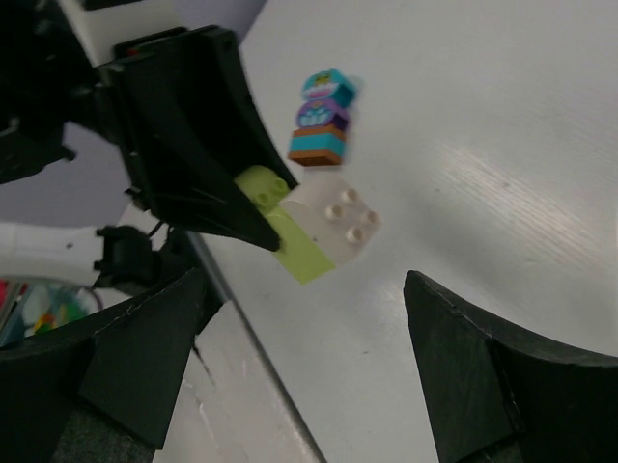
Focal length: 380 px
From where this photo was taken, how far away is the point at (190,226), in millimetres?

Somewhere near 238 millimetres.

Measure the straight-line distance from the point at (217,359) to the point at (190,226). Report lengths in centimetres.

approx 34.0 centimetres

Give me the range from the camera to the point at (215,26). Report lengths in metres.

Around 0.220 metres.

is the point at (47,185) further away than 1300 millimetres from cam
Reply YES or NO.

NO

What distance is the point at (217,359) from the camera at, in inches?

20.5 inches.

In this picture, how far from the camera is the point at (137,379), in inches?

Maybe 3.8 inches.

